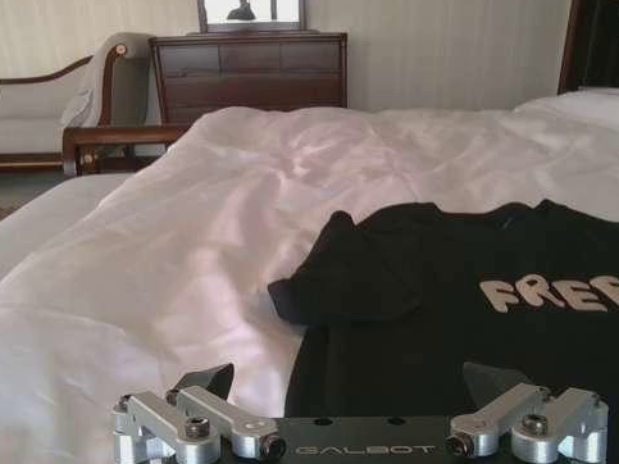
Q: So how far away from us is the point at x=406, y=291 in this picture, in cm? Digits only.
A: 45.8
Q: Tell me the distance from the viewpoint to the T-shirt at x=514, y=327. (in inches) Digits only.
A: 16.4
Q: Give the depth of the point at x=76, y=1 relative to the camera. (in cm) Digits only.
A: 333.9
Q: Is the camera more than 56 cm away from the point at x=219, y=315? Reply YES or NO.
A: NO
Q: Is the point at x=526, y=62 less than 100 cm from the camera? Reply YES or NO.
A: NO
